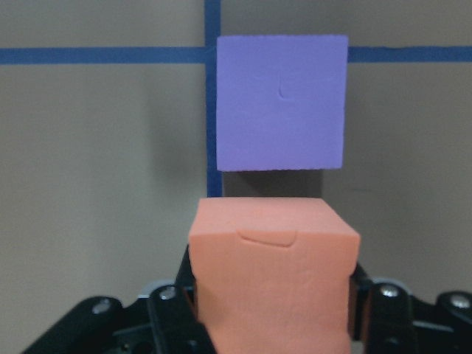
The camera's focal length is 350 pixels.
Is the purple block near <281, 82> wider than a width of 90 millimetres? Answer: nope
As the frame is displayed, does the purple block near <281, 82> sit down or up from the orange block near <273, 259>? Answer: up
